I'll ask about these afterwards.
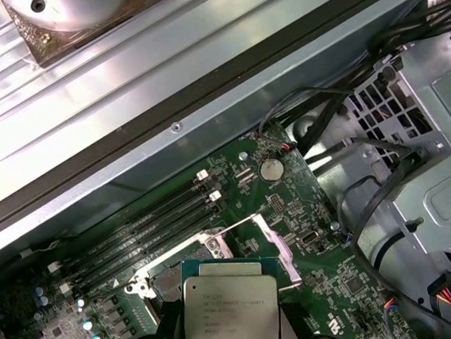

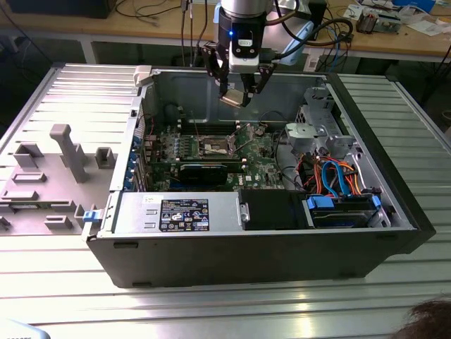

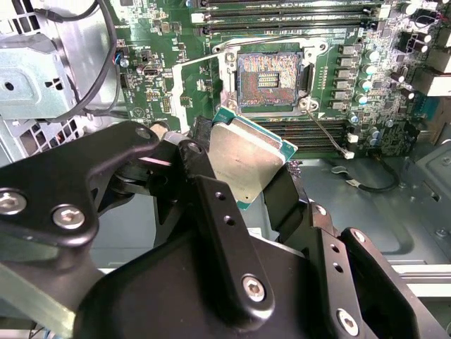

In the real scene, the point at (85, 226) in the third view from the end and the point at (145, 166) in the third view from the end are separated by five inches, point to point.
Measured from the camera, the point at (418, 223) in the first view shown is eight inches away.
